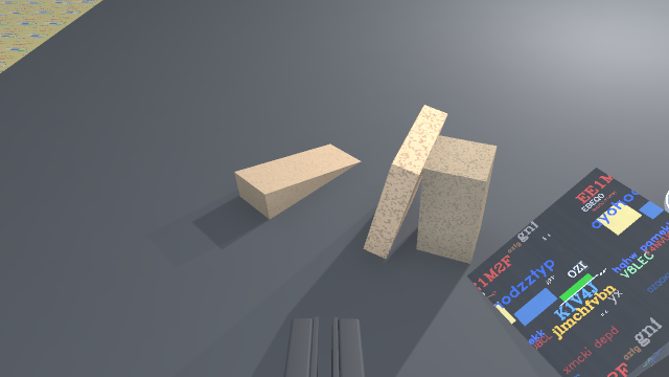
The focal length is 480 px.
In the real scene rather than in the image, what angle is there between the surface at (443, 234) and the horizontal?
90 degrees

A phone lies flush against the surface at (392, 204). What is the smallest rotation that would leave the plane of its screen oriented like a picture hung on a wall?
0 degrees

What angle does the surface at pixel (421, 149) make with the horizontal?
13 degrees

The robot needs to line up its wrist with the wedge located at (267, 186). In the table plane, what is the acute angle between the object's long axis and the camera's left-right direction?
43 degrees

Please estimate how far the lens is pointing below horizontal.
40 degrees

